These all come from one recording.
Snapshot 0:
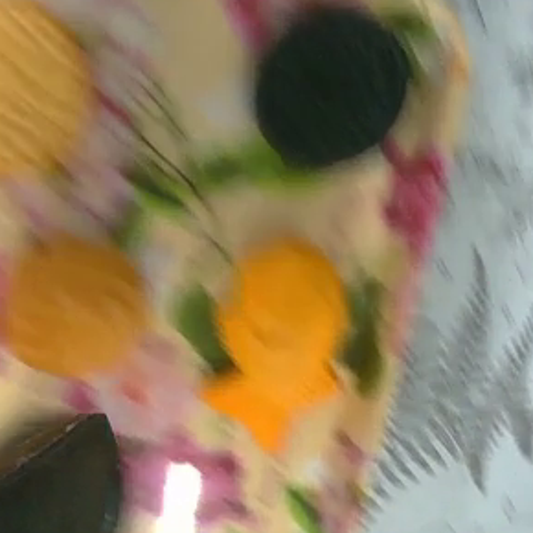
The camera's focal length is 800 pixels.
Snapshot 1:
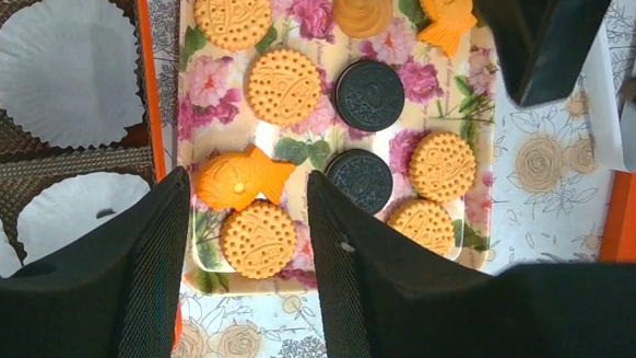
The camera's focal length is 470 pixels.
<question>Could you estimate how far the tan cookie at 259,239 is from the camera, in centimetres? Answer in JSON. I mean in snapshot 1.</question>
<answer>{"estimate_cm": 29.6}</answer>
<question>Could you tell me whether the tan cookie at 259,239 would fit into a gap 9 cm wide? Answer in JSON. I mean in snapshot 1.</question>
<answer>{"estimate": true}</answer>
